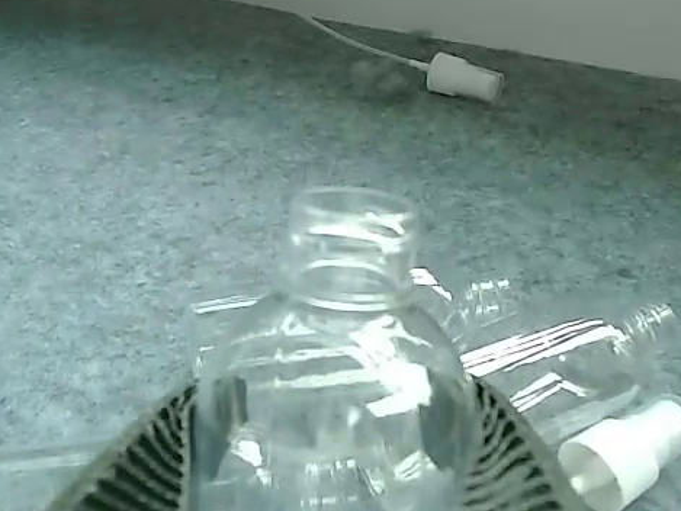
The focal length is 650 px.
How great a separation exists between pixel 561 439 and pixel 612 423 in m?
0.020

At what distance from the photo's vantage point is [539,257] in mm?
279

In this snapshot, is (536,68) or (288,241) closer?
(288,241)

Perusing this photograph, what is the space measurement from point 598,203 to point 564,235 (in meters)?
0.031

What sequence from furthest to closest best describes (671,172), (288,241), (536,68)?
(536,68), (671,172), (288,241)

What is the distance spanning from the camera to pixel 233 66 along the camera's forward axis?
0.441 m

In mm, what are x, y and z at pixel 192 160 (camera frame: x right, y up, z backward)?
(-80, 51, -353)

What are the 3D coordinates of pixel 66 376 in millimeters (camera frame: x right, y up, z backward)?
(-101, -45, -242)

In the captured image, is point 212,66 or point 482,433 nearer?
point 482,433

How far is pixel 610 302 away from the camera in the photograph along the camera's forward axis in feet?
0.843

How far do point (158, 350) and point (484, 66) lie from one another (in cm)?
28.3

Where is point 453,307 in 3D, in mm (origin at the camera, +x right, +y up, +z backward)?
(45, -20, -258)

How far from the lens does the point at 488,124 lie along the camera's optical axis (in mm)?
365

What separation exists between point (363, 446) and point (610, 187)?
0.247 meters

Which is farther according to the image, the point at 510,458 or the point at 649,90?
the point at 649,90

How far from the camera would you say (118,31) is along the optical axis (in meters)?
0.496

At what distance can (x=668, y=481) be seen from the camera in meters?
0.199

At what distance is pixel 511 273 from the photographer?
10.69 inches

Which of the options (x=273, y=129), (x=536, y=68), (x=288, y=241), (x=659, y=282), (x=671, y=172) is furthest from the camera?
(x=536, y=68)

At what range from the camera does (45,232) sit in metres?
0.309

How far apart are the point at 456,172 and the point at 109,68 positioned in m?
0.259

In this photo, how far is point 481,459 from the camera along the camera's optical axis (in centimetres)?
10.1

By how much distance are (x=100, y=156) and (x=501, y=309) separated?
23.3cm
